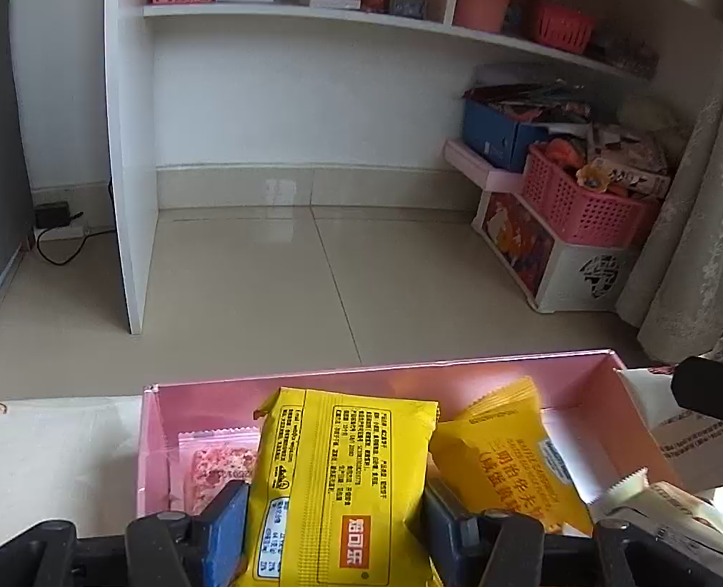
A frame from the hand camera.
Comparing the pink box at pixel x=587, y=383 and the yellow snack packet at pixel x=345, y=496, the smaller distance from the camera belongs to the yellow snack packet.
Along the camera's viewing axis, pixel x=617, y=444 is 269 mm out.
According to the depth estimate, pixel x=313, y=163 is 1114 mm from the camera.
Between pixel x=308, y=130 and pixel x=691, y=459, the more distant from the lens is pixel x=308, y=130.
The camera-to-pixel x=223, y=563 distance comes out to 106 mm.
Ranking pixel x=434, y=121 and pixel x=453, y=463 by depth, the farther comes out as pixel x=434, y=121.
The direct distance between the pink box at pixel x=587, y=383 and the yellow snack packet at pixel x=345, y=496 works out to 207 mm.
